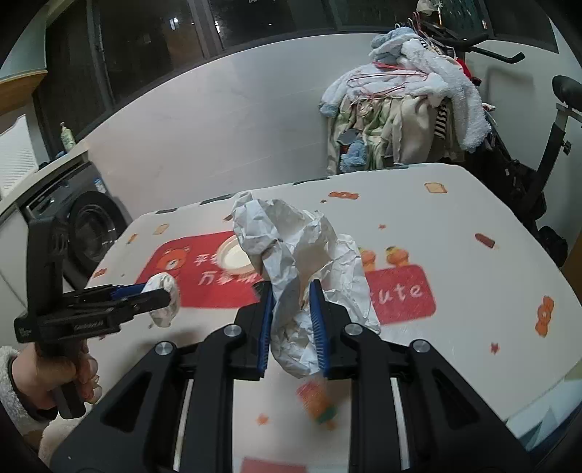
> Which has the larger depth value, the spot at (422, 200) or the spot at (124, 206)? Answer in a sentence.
Of the spot at (422, 200) and the spot at (124, 206), the one with the larger depth is the spot at (124, 206).
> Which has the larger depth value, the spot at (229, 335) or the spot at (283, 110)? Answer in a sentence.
Of the spot at (229, 335) and the spot at (283, 110), the one with the larger depth is the spot at (283, 110).
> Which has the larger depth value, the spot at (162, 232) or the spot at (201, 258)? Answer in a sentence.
Of the spot at (162, 232) and the spot at (201, 258), the one with the larger depth is the spot at (162, 232).
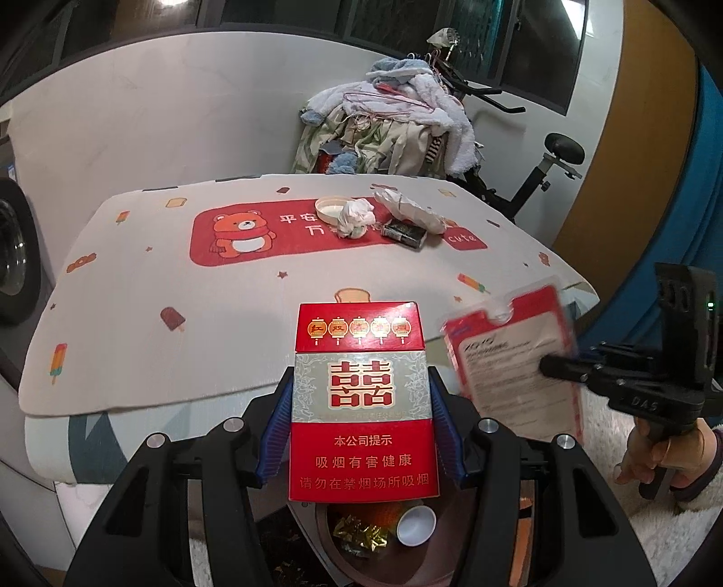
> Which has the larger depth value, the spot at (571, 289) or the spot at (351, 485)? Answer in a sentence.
Of the spot at (571, 289) and the spot at (351, 485), the one with the larger depth is the spot at (571, 289).
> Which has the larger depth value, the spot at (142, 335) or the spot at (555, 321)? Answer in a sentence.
Of the spot at (142, 335) and the spot at (555, 321), the one with the larger depth is the spot at (142, 335).
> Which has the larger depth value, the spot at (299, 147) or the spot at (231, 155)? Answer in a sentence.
Of the spot at (299, 147) and the spot at (231, 155), the one with the larger depth is the spot at (299, 147).
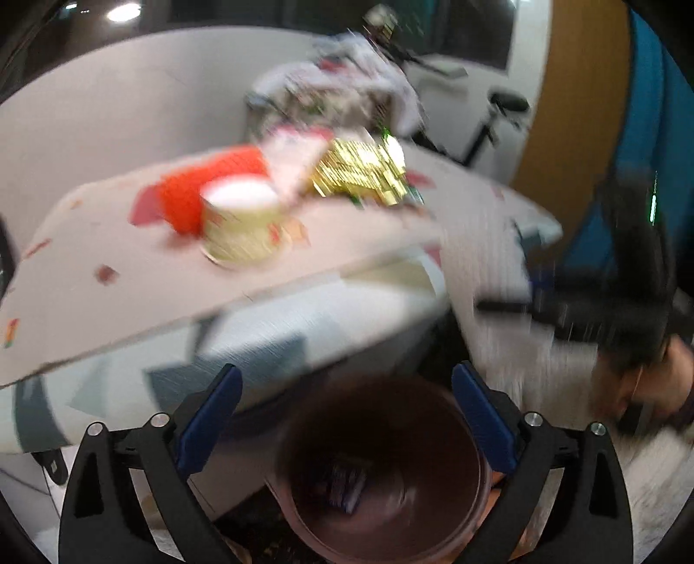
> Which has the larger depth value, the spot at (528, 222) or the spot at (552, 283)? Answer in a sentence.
Of the spot at (528, 222) and the spot at (552, 283), the one with the larger depth is the spot at (528, 222).
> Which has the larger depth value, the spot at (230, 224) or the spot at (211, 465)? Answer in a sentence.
Of the spot at (230, 224) and the spot at (211, 465), the one with the larger depth is the spot at (211, 465).
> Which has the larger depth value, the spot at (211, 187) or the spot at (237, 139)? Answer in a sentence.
Of the spot at (211, 187) and the spot at (237, 139), the one with the larger depth is the spot at (237, 139).
